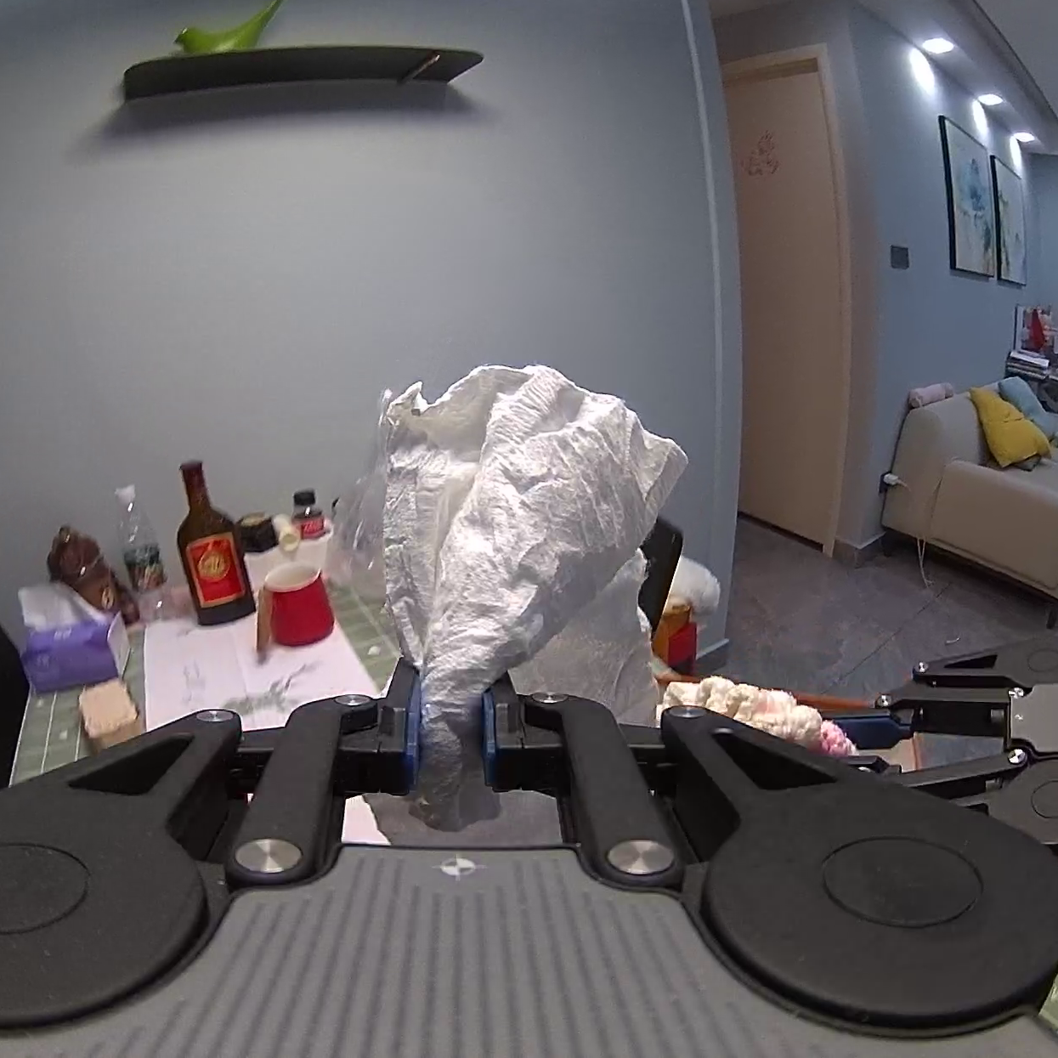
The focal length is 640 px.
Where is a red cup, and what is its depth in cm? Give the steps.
Position in the image: (295, 591)
Edges: (289, 563), (306, 644)
Apparent span = √((306 − 289)² + (644 − 563)²) = 83 px
Physical span ≈ 11.6 cm
Distance from the camera = focal length × physical span / apparent span = 640 × 11.6 / 83 = 89.4 cm
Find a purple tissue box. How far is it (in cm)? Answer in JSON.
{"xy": [82, 653], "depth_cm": 75.9}
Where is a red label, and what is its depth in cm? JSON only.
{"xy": [215, 576], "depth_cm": 90.4}
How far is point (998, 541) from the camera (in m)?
1.771
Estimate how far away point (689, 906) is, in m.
0.051
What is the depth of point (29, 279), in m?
0.791
